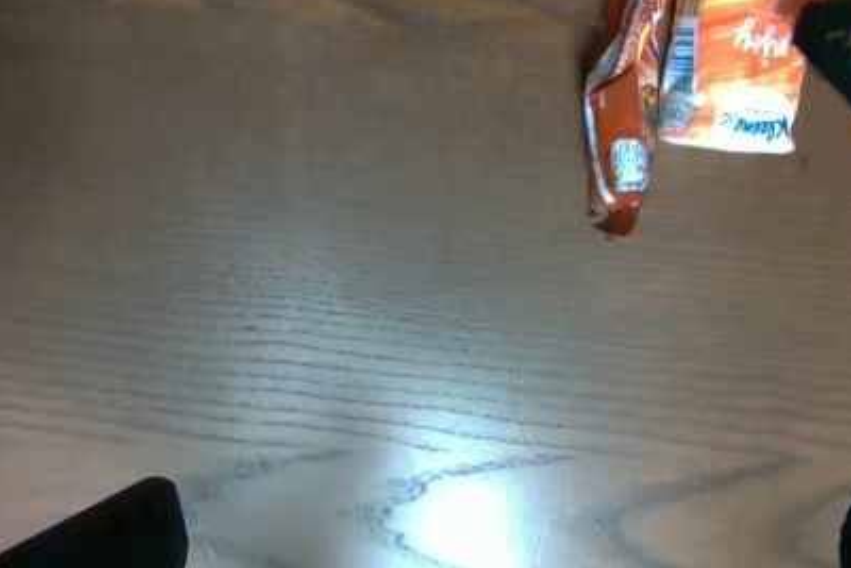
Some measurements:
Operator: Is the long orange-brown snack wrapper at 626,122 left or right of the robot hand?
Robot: right
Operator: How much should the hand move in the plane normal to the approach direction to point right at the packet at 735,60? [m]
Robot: 0.084 to the right, 0.030 up
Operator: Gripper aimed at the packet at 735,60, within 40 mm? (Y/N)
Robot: N
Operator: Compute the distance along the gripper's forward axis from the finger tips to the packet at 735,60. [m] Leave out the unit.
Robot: 0.199
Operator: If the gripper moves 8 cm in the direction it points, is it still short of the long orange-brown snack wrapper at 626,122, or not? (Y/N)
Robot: Y
